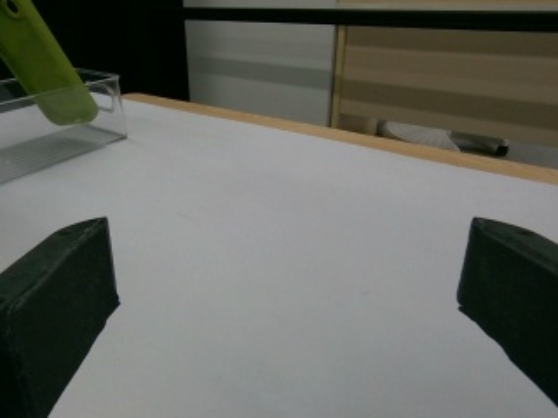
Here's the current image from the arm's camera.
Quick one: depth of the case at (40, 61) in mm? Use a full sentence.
In this image, the depth of the case at (40, 61) is roughly 381 mm.
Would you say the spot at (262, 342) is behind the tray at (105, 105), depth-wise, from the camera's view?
No.
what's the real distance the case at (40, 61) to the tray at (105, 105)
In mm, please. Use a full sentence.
The tray at (105, 105) lies at a distance from the case at (40, 61) of about 75 mm.
